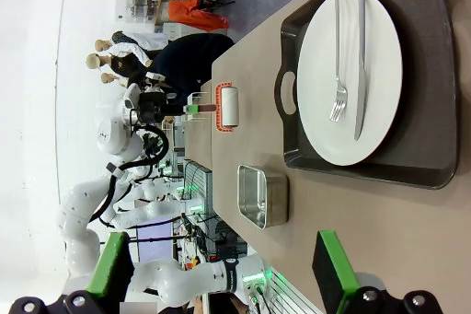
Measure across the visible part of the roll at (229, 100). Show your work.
Actual span ≈ 10.5 cm
Edge pixels: (229, 87), (229, 126)
Apparent span = 126 − 87 = 39 px
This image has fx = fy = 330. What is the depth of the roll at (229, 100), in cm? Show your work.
Distance = focal length × actual span / apparent span = 330 × 10.5 / 39 = 88.8 cm
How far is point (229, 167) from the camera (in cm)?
109.2
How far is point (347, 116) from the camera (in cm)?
47.2
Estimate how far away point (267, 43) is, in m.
0.78
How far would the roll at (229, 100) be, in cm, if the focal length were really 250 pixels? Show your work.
Distance = focal length × actual span / apparent span = 250 × 10.5 / 39 = 67.3 cm
